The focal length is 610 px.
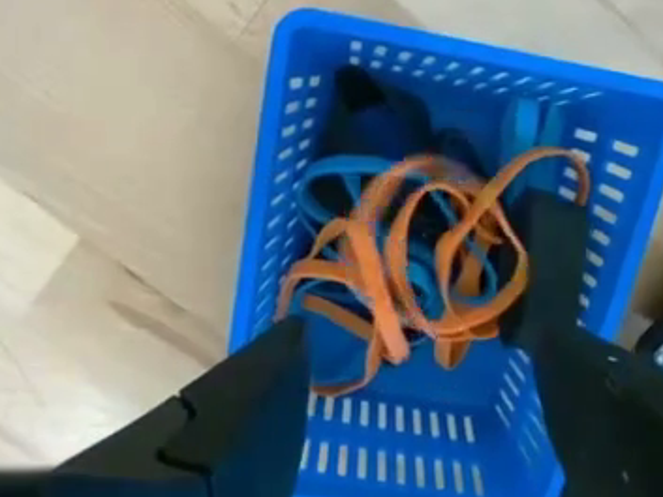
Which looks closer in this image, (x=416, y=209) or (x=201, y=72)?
(x=416, y=209)

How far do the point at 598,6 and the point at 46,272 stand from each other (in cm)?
22.8

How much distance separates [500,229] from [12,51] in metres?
0.179

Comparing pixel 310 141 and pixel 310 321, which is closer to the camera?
pixel 310 141

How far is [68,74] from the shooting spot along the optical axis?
0.221 m

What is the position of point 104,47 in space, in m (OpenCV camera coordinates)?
(-0.079, -0.070, 0.218)

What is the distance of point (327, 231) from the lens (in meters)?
0.198

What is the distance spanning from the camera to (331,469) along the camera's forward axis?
0.703 ft

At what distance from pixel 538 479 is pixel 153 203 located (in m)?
0.170

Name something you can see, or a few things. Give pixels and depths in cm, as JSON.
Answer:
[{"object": "blue bin", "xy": [395, 421], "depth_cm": 24.1}]

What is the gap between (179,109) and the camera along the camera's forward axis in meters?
0.223

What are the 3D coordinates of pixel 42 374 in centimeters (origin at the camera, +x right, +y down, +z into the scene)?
(-11.9, 5.2, 26.0)

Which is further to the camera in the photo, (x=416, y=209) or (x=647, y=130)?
(x=416, y=209)

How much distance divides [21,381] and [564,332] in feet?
0.784

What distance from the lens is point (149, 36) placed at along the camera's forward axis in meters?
0.216

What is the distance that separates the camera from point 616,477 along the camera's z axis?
7.7 centimetres

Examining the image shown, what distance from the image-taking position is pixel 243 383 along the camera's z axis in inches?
3.05

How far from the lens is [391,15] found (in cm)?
20.9
